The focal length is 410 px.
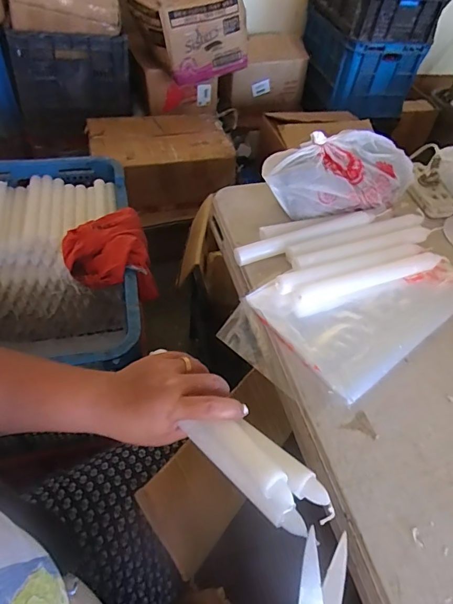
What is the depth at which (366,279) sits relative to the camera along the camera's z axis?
48.3cm

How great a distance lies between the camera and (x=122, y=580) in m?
0.422

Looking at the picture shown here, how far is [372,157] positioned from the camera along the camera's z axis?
553 millimetres

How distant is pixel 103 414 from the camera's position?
14.58 inches

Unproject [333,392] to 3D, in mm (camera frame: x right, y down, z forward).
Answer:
(103, 88, 398)

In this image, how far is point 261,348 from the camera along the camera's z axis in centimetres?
44.0

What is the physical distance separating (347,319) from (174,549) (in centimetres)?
32.9

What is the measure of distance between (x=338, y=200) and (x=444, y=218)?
190 millimetres

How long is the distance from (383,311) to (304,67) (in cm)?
182.2

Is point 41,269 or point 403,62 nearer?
point 41,269

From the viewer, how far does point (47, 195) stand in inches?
35.83

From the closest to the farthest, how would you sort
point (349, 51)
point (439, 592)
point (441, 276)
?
point (439, 592)
point (441, 276)
point (349, 51)

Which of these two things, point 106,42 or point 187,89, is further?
point 187,89

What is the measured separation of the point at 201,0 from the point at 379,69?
842mm

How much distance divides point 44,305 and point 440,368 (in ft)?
2.386

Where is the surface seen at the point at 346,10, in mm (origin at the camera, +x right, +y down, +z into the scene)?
(490, -1193, 1690)

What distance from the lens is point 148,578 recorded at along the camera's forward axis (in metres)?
0.443

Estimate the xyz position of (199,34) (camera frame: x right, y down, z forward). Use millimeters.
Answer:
(-90, -890, 1374)

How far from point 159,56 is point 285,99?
0.769 metres

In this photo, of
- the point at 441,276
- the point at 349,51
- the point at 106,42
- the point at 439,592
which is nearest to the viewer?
the point at 439,592

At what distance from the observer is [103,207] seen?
35.82 inches

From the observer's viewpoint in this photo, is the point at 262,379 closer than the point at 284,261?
No

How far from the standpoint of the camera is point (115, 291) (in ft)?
2.796
